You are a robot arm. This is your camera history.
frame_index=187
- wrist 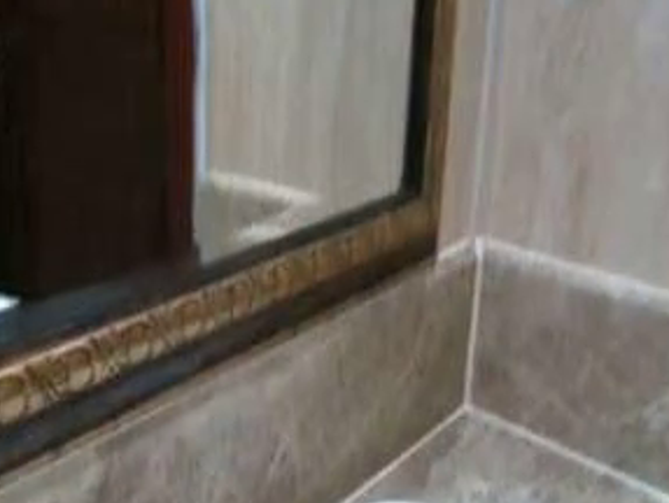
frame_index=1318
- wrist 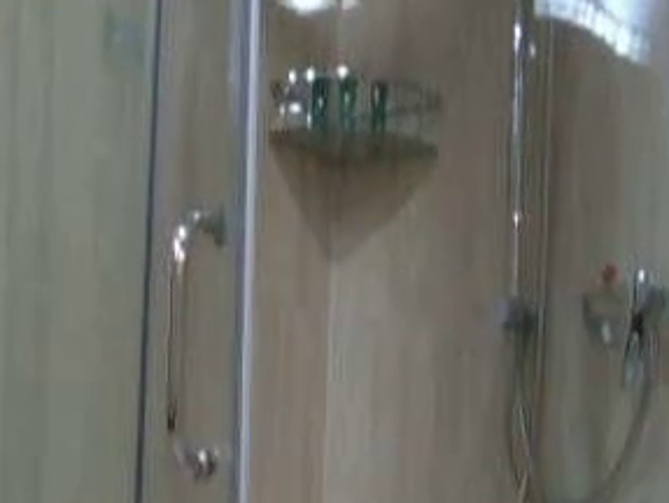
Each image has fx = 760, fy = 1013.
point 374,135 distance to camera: 55.4 inches
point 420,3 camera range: 57.7 inches
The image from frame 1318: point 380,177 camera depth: 57.7 inches
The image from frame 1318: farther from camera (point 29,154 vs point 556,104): point 556,104
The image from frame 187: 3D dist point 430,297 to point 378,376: 3.1 inches
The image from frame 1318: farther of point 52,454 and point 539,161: point 539,161
